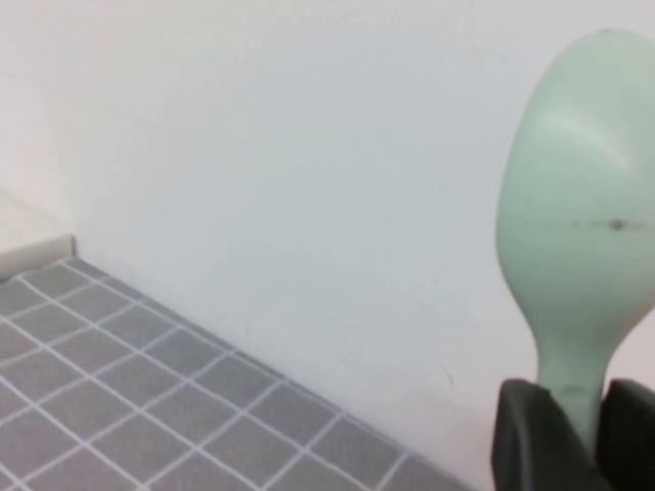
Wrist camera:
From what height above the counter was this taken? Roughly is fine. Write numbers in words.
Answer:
twenty-six centimetres
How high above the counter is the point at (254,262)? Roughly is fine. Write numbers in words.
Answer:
seven centimetres
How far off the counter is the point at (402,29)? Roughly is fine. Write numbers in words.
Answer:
twenty-three centimetres
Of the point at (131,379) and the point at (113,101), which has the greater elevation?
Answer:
the point at (113,101)
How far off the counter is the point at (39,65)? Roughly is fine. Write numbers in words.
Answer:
sixteen centimetres
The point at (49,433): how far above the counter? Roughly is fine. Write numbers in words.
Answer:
zero centimetres
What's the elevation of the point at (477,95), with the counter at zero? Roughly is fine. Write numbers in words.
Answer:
twenty-one centimetres
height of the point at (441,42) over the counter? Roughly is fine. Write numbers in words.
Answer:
twenty-three centimetres
